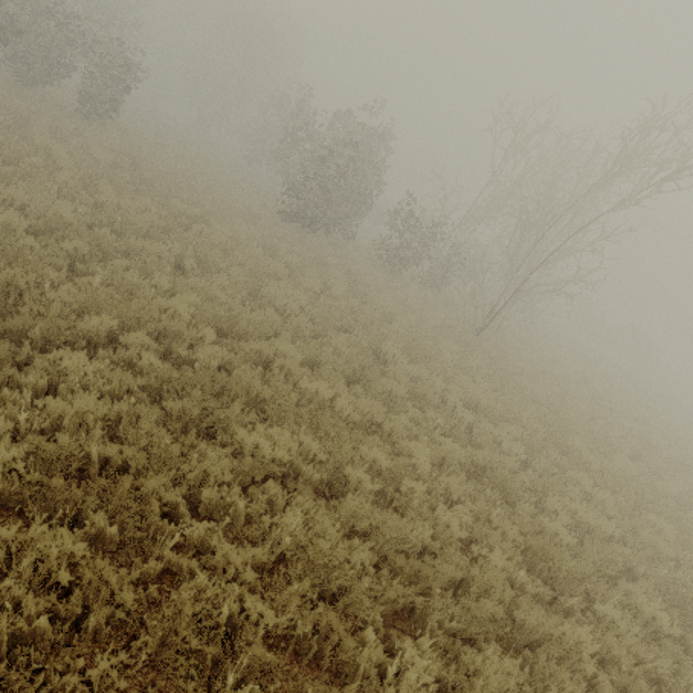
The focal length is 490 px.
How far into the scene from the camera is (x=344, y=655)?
4098 mm

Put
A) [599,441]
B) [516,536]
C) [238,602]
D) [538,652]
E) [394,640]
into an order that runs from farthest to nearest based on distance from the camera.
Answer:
1. [599,441]
2. [516,536]
3. [538,652]
4. [394,640]
5. [238,602]

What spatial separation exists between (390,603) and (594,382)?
22733mm

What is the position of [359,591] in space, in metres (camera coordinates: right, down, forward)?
(0.13, 2.50, 4.81)

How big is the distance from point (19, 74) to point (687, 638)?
29.8m

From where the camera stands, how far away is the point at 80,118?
22502mm

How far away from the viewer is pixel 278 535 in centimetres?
519

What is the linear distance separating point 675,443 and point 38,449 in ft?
67.7

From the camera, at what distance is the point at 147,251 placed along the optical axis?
451 inches

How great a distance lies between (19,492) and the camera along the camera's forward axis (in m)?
4.16

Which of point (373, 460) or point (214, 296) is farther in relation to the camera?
point (214, 296)

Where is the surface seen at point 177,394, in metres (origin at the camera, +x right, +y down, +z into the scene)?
(-2.39, 0.69, 6.77)

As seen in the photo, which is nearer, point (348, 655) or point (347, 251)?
point (348, 655)

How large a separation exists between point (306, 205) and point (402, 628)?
20.6m

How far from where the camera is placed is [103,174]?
15433mm

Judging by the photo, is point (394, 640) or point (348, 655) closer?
point (348, 655)

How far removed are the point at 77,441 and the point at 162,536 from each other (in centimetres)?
124

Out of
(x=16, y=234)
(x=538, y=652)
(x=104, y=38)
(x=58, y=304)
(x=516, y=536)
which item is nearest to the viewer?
(x=538, y=652)

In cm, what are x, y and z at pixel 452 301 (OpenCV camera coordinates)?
(560, -233, 2660)

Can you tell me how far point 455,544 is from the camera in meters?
6.47

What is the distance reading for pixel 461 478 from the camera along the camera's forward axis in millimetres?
8207

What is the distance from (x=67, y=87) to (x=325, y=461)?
3493 cm
